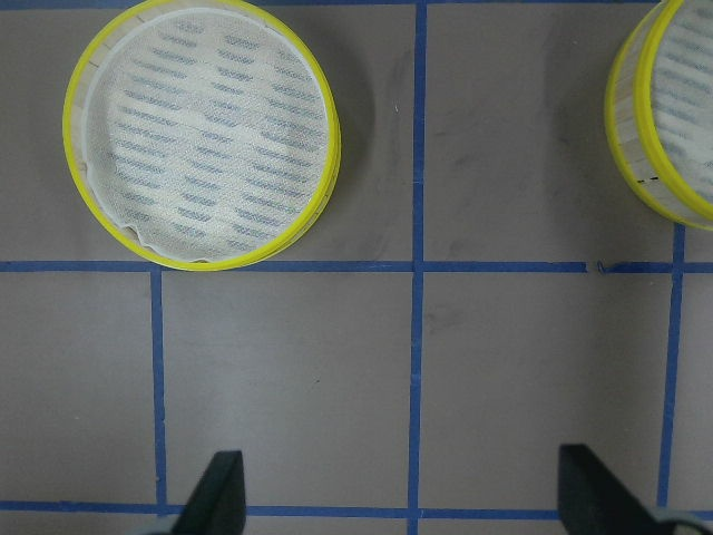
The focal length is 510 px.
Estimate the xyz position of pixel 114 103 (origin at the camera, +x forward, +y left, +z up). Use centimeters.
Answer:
(43.2, 20.9, 13.5)

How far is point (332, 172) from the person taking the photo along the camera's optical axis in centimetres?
41.9

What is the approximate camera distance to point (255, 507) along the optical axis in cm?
49.9

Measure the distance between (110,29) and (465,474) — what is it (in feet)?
1.621

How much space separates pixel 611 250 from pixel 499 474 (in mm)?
235

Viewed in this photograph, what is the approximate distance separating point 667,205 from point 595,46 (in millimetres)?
154

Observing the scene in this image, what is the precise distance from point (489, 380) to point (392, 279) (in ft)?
0.434

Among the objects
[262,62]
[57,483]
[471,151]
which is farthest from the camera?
[57,483]

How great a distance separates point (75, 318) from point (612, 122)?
520mm

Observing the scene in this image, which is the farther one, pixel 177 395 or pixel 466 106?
pixel 177 395

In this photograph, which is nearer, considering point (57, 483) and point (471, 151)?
point (471, 151)

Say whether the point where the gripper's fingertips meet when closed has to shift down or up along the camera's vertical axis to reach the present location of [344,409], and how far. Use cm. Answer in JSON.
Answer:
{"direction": "down", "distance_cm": 7.8}

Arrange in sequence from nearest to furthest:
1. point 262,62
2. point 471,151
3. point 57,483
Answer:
point 262,62
point 471,151
point 57,483

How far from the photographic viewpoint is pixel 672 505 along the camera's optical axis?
49.1 cm

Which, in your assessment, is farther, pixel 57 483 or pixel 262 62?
pixel 57 483

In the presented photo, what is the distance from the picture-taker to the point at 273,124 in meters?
0.440

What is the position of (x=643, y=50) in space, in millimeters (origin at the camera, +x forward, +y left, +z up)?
(401, -219, 167)

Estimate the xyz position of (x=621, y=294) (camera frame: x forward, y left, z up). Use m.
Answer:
(0.474, -0.237, -0.028)

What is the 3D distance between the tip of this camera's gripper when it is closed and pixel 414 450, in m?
0.354

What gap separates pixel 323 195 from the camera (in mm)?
414

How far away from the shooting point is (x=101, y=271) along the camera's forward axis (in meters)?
0.481

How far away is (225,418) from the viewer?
492mm

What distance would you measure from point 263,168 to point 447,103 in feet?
0.569

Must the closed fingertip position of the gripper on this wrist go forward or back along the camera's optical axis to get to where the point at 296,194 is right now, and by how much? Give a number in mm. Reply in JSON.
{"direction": "forward", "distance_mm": 285}

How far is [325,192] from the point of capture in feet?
1.373

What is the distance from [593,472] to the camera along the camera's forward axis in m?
0.126

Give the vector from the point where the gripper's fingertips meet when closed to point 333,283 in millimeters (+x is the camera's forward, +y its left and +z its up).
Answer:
(318, 38, 42)
